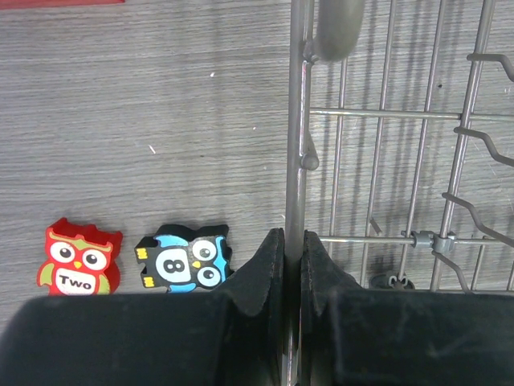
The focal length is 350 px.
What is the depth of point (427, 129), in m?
0.258
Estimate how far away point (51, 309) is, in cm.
3.3
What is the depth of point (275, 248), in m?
0.115
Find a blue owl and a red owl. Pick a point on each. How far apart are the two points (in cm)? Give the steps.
Blue owl: pixel (185, 255), depth: about 26.3 cm
Red owl: pixel (78, 273), depth: about 26.3 cm
Difference across the image: about 8.4 cm
Depth difference = 26.3 - 26.3 = 0.0 cm
Straight-line distance = sqrt(difference across the image^2 + depth difference^2) = sqrt(8.4^2 + 0.0^2) = 8.4 cm
